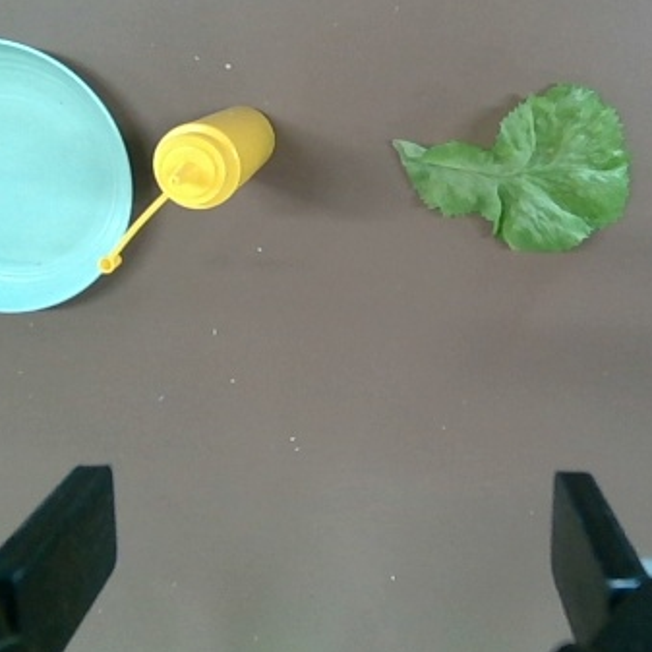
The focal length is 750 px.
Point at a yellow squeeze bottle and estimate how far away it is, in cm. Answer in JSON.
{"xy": [211, 155], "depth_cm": 39.6}
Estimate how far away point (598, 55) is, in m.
0.53
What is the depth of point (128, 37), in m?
0.53
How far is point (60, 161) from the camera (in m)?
0.54
